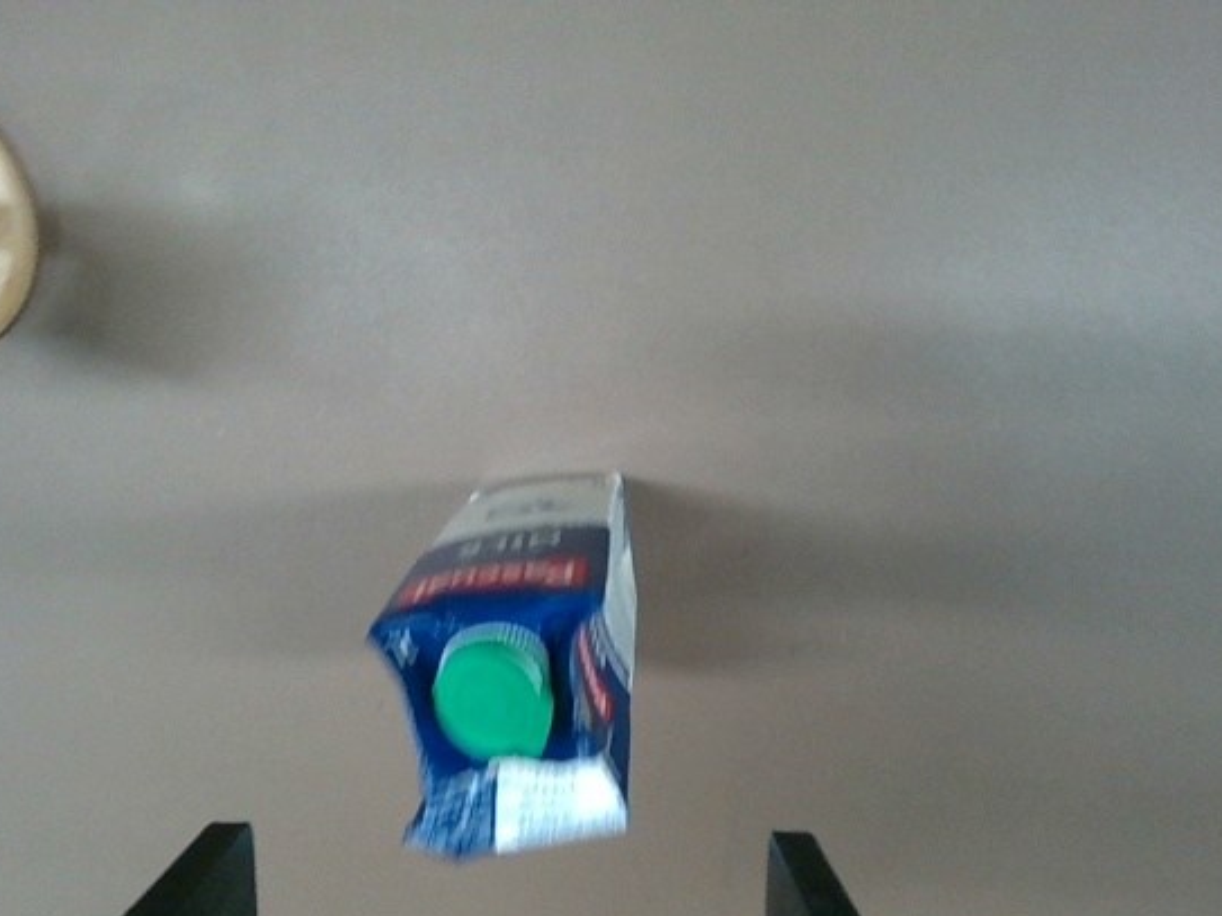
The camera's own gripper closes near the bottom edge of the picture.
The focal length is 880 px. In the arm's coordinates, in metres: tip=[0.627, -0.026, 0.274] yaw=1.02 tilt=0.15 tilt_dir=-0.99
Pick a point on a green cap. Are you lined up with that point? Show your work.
Green cap: at (493, 680)
Where the gripper would land: (545, 724)
Offset right in the image ≈ -0.013 m
Offset up in the image ≈ 0.012 m
Image right, in the arm's axes = (cos(yaw), sin(yaw)) = (cos(1.02), sin(1.02)) = (0.523, 0.852)
Image up, in the arm's axes = (-sin(yaw), cos(yaw)) = (-0.852, 0.523)
Move = offset right × image right + offset up × image up = -0.013 × (0.523, 0.852) + 0.012 × (-0.852, 0.523) = (-0.017, -0.005) m
Target = tip + move = (0.627, -0.026) + (-0.017, -0.005) = (0.610, -0.031) m
Distance to move = √((-0.017)² + (-0.005)²) = 0.018 m
Lined up (within 0.02 m)? 0.018 < 0.02, so yes
